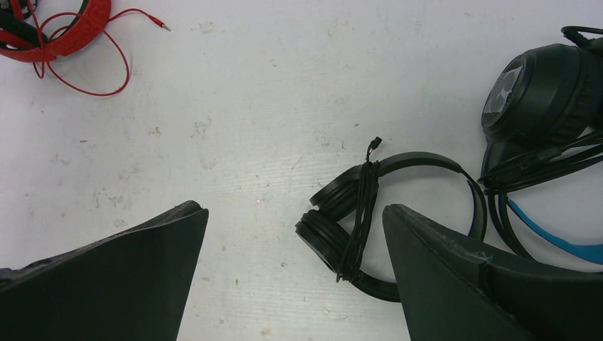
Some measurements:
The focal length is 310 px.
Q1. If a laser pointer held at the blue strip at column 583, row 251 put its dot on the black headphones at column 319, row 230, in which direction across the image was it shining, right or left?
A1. Left.

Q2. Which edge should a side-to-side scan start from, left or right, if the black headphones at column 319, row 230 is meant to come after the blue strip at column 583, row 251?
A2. Right.

